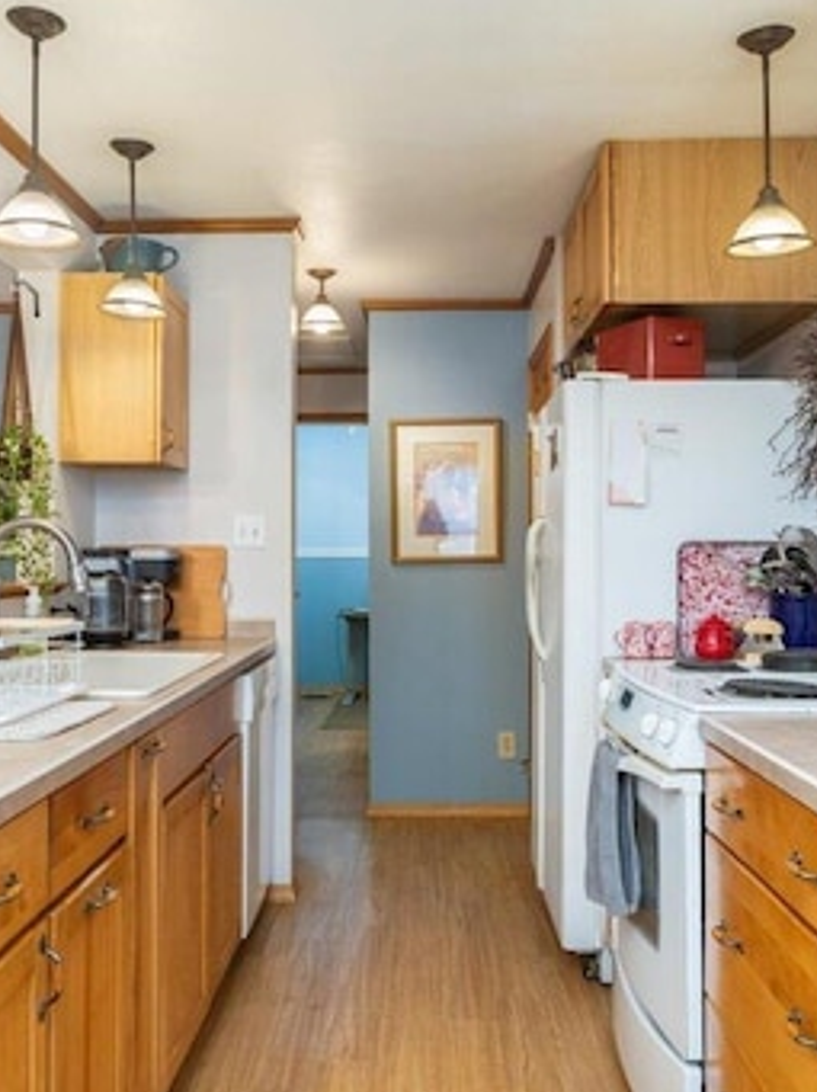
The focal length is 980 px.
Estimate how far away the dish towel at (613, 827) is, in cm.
216.4
